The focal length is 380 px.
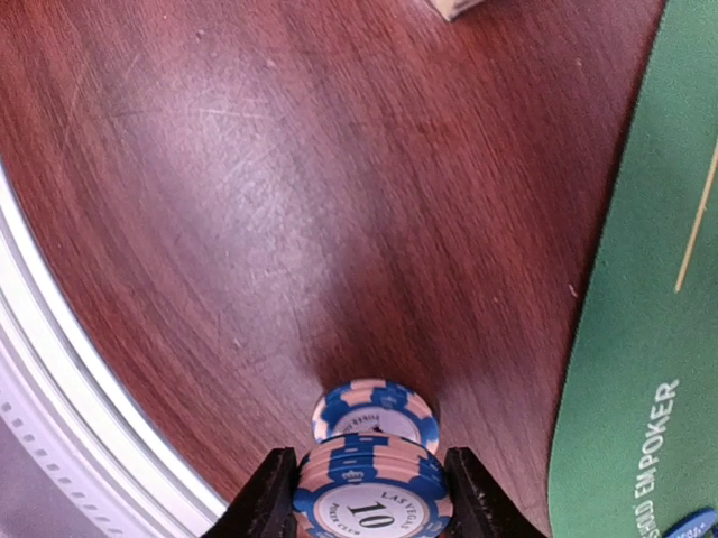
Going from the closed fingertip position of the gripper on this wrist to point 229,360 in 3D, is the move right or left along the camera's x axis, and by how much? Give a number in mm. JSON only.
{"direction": "left", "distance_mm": 45}

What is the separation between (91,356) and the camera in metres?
0.12

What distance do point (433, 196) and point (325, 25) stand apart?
5.3 cm

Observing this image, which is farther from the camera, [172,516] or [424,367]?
[172,516]

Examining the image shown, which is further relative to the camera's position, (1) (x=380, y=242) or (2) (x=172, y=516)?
(2) (x=172, y=516)

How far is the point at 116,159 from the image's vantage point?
0.10m

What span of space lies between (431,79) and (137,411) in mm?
157

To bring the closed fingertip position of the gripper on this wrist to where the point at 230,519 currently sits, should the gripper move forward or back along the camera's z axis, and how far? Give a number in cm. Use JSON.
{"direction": "back", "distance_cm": 3.4}

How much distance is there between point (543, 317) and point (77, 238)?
0.505ft

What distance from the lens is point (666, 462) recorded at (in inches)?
4.62

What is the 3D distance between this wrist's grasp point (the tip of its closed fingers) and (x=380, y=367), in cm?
3.1

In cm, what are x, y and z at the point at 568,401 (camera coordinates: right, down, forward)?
(6.8, 4.5, 10.9)

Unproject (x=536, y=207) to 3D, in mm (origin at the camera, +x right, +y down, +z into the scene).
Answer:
(46, -16, 93)

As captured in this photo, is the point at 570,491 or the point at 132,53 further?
the point at 570,491

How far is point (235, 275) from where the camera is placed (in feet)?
0.35

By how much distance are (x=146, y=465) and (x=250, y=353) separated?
0.09 metres

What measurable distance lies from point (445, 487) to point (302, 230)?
7.3 centimetres

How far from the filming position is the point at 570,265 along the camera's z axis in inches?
3.83

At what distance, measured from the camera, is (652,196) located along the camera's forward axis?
87 millimetres

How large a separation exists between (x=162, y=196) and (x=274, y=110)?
0.04 metres

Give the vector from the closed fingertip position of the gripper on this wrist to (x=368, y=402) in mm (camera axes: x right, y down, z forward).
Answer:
(-1, -14, 15)

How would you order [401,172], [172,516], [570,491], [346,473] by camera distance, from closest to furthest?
[346,473] < [401,172] < [570,491] < [172,516]

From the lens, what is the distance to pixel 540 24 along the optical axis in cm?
7.8

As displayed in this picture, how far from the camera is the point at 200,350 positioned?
4.51 inches

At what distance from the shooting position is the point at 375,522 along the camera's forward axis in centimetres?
7.6

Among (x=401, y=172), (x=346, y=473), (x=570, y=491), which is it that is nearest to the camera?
(x=346, y=473)

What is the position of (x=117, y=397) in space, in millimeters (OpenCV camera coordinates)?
(-101, 53, 126)
